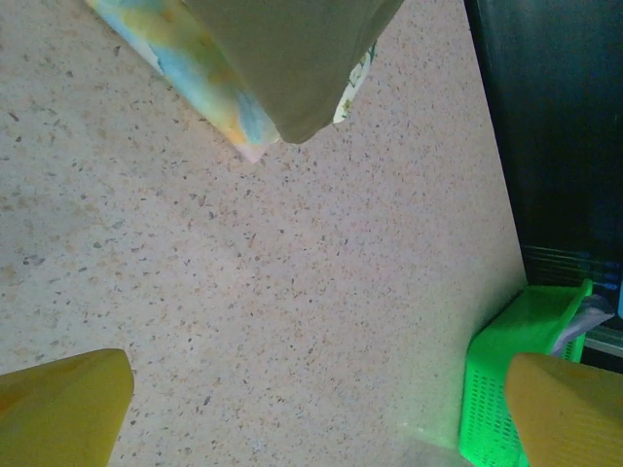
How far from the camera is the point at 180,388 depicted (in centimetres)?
19.9

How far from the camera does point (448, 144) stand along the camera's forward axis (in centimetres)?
38.3

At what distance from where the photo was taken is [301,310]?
0.259 m

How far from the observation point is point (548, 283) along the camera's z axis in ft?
2.404

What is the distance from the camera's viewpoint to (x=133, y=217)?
0.550ft

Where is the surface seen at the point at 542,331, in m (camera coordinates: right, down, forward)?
(0.309, 0.131, 0.501)

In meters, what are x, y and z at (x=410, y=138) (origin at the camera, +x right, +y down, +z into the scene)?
(0.086, -0.082, 0.327)

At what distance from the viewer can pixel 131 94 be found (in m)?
0.159

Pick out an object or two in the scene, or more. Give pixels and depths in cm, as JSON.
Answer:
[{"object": "floral skirt", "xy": [196, 68], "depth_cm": 15.4}, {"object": "olive skirt", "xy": [292, 57], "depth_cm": 12.8}]

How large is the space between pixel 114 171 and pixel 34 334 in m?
0.071

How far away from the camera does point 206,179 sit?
0.191m

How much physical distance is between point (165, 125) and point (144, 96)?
1.4 cm

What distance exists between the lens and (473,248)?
0.481 meters

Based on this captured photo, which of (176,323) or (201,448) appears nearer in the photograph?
(176,323)

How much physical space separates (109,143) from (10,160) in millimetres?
34

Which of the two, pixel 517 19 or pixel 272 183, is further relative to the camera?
pixel 517 19

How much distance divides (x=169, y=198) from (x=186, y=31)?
7.2 cm

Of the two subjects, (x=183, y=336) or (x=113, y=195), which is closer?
(x=113, y=195)
